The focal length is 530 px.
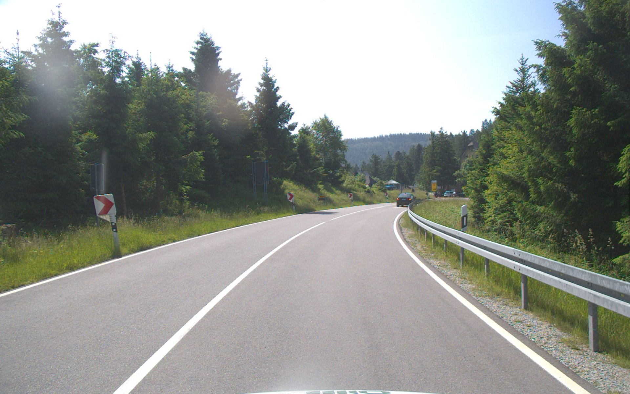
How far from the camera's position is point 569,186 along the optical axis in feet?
62.1

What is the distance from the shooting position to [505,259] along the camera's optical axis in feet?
27.5

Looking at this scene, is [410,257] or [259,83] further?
[259,83]

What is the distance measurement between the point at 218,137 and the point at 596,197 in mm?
28705

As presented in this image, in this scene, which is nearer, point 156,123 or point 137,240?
point 137,240

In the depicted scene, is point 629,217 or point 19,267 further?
point 629,217

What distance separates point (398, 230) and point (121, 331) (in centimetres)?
1771

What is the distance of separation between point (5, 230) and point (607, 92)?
19098 millimetres

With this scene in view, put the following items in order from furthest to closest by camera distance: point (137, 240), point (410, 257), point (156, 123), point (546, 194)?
point (156, 123) → point (546, 194) → point (137, 240) → point (410, 257)

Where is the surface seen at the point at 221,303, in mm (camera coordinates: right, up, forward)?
(-1358, -1436, 7303)

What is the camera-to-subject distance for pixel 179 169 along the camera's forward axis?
2894 cm

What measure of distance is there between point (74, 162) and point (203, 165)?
49.0 ft

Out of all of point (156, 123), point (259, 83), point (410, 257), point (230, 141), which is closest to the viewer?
point (410, 257)

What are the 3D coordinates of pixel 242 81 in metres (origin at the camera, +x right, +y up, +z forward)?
(-6.90, 9.51, 47.02)

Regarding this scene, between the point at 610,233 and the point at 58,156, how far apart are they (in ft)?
70.2

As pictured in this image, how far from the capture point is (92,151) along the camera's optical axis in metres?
28.0

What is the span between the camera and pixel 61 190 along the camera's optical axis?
22871 mm

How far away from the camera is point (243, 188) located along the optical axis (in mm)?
42298

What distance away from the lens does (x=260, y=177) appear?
40345mm

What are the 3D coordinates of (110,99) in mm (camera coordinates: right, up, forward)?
(-10170, 4380, 25744)

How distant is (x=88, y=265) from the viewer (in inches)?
467

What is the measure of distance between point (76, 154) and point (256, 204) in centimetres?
1709

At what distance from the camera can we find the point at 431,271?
429 inches
